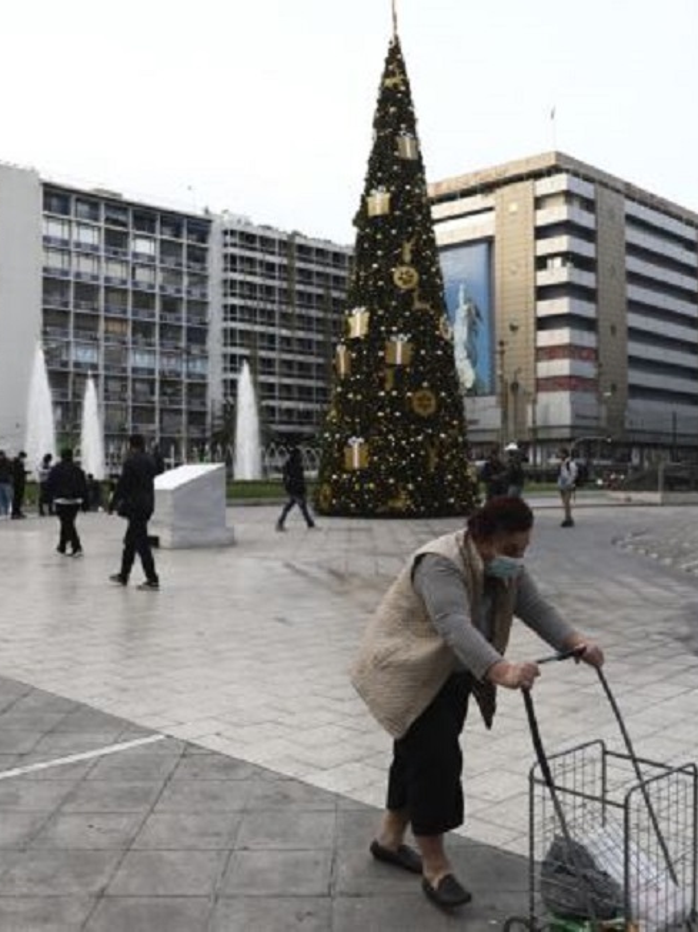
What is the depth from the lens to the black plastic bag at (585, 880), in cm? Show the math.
Edge pixels: (568, 837), (568, 920)
Real size across the line of sight ≈ 23.9 cm
Size in pixels = 920 − 837 = 83 px
Focal length ≈ 960 px
Depth = focal length × real size / size in pixels = 960 × 23.9 / 83 = 276.4 cm
